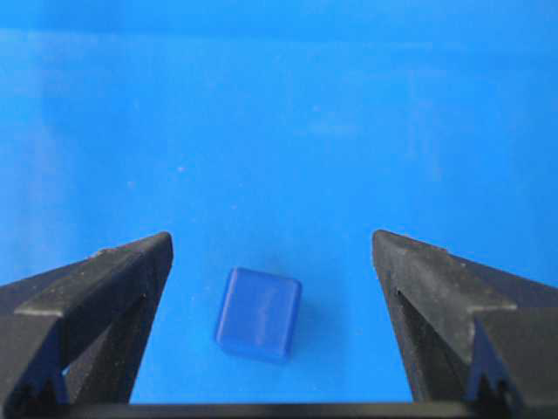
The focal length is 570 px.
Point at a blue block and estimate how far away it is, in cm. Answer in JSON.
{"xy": [259, 313], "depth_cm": 28.8}
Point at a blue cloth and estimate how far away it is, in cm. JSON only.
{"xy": [288, 113], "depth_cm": 36.4}
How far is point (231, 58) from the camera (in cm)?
37.6
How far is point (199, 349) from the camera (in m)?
0.320
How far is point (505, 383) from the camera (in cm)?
8.2
